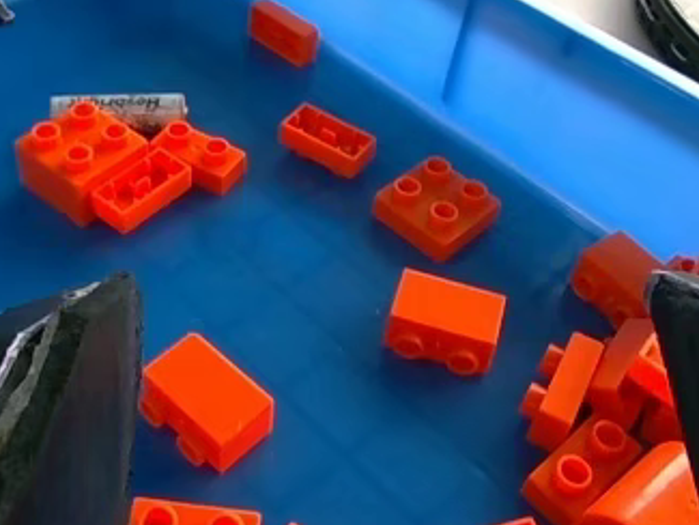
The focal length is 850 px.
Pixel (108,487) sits 0.081 m from the camera.
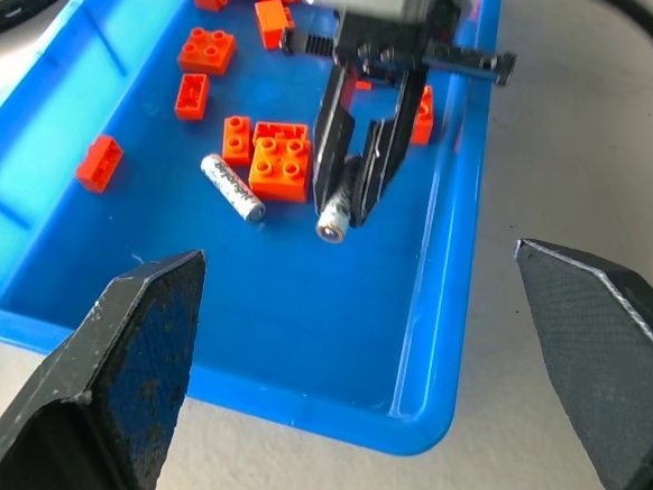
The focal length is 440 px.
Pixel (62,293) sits 0.224 m from the camera.
